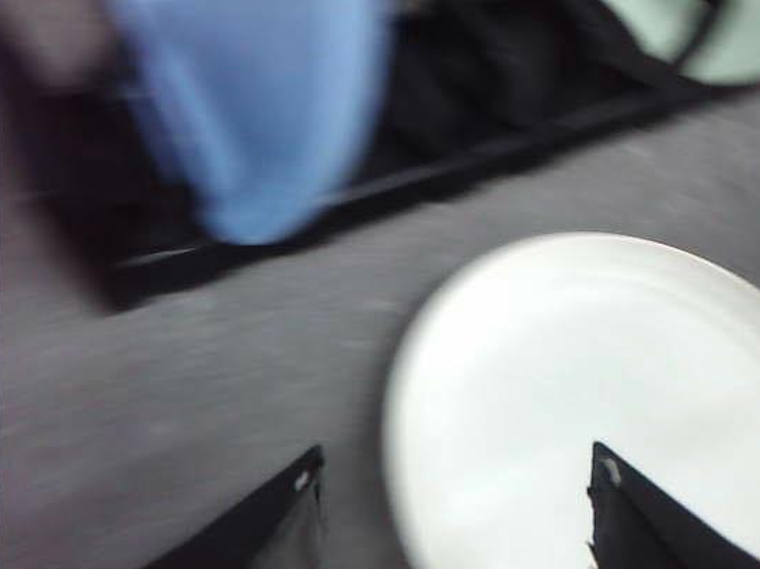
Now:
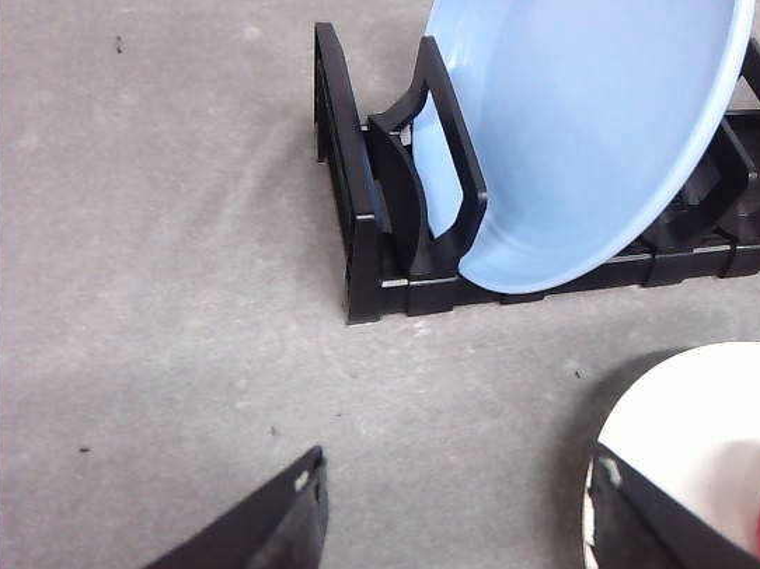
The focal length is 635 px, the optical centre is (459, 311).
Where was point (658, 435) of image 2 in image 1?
[472, 359]
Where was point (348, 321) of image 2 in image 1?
[109, 313]
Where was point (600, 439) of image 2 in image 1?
[402, 380]
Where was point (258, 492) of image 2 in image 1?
on the gripper
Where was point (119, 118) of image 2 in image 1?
out of view
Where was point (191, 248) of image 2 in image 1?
out of view
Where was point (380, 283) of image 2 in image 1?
[123, 264]
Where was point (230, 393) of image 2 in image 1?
out of view
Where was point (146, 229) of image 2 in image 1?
out of view
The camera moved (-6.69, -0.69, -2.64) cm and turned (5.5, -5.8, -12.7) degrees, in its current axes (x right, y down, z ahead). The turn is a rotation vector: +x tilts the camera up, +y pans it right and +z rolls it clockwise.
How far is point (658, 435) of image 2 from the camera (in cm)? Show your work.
Same point in image 1: (472, 359)
Lens distortion: small
Corrected for the turn = (472, 359) rotated by (-5.5, 5.8, 12.7) degrees = (519, 430)
Parallax in x = 519 − 658 = -139 px
Pixels from centre = 519 − 459 = 60 px
Depth = (focal length × move right − pixels from centre × move ahead) / parallax = (635 × (-6.69) − 60 × (-2.64)) / (-139) = (-4248.15 − (-158.4)) / (-139) = -4089.75 / (-139) = 29.4 cm
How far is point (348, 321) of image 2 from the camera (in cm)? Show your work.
Same point in image 1: (109, 313)
Lens distortion: small
Corrected for the turn = (109, 313) rotated by (-5.5, 5.8, 12.7) degrees = (189, 306)
Parallax in x = 189 − 348 = -159 px
Pixels from centre = 189 − 459 = -270 px
Depth = (focal length × move right − pixels from centre × move ahead) / parallax = (635 × (-6.69) − (-270) × (-2.64)) / (-159) = (-4248.15 − 712.8) / (-159) = -4960.95 / (-159) = 31.2 cm
